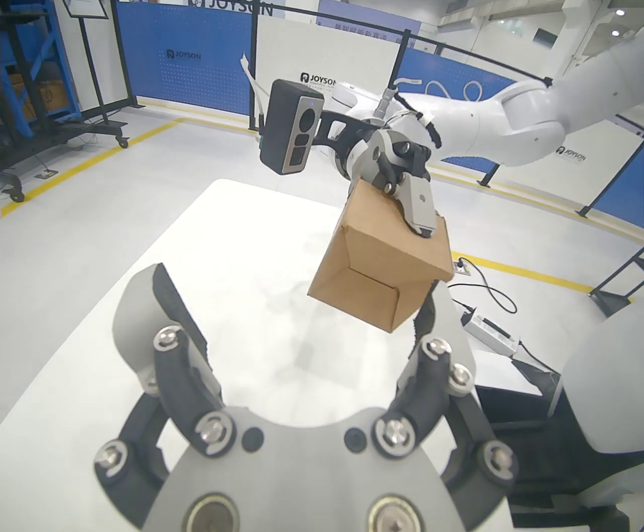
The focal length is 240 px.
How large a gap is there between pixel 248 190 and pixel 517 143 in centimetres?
57.1

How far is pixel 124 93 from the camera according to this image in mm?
2732

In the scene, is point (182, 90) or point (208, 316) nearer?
point (208, 316)

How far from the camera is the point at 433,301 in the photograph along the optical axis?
0.10 m

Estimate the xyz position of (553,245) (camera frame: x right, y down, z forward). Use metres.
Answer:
(2.269, -0.235, 2.087)

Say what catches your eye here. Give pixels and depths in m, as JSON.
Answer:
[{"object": "carton", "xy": [383, 262], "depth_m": 0.163}]

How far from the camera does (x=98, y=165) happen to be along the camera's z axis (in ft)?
5.76

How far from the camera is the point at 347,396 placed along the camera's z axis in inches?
12.80

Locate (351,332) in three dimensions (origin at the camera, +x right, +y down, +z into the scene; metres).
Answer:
(0.074, 0.104, 0.402)

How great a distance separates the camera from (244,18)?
2152mm

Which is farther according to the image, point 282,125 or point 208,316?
point 208,316

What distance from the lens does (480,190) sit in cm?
273.2

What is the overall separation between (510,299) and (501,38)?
13.289 feet

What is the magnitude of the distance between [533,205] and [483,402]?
3165 millimetres

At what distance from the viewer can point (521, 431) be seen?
578 millimetres

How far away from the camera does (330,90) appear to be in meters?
2.48

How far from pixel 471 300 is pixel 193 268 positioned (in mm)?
1572

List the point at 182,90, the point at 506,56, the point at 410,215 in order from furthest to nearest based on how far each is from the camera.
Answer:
the point at 506,56
the point at 182,90
the point at 410,215
